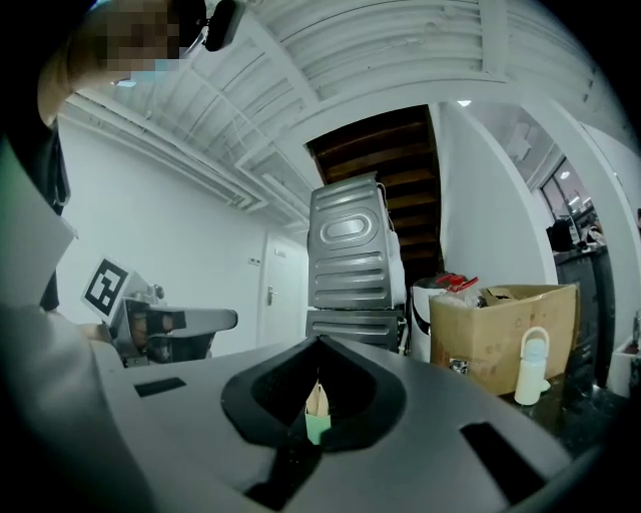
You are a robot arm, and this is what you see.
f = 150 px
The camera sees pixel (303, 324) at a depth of 125.0 inches.
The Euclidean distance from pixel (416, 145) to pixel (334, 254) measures 58.2 inches.
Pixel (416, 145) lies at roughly 46.6 inches from the camera.
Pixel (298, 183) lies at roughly 80.0 inches from the camera.
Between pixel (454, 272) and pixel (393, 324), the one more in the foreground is pixel (393, 324).
